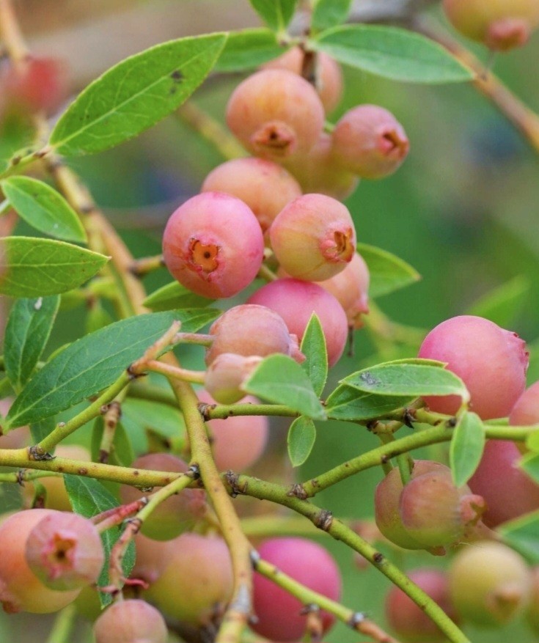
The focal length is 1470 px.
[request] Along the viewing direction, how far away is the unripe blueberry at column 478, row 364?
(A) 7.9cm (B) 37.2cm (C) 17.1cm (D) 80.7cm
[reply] (C) 17.1cm
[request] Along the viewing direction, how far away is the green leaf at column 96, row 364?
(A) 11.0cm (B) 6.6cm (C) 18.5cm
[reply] (C) 18.5cm
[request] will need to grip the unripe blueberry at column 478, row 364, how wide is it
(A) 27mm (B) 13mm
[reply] (B) 13mm
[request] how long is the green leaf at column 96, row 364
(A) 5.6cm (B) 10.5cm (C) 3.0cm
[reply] (C) 3.0cm
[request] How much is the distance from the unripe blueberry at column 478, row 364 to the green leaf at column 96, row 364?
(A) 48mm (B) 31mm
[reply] (A) 48mm
